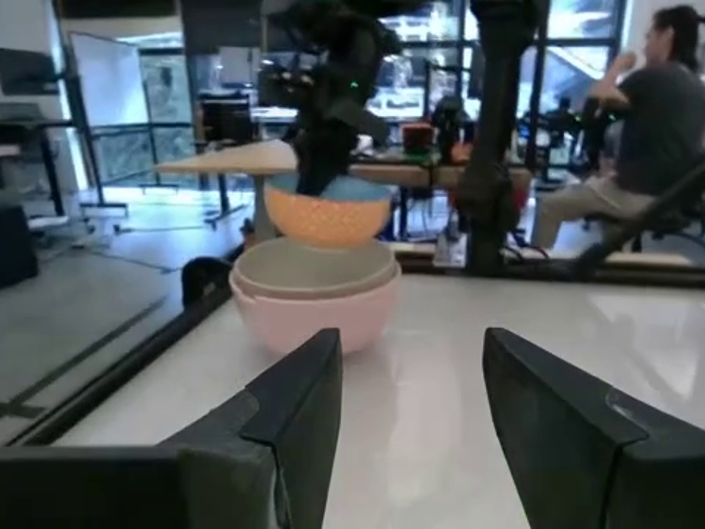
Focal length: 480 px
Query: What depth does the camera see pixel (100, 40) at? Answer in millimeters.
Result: Depth: 3729 millimeters.
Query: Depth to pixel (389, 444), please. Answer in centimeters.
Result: Close to 38.9 centimeters.
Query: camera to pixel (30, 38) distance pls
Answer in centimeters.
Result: I'd estimate 339.3 centimeters.
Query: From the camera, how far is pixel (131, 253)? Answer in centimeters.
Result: Maybe 328.9 centimeters.
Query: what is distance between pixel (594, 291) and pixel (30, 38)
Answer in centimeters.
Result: I'd say 408.7 centimeters.
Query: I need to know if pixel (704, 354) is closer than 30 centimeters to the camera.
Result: Nope
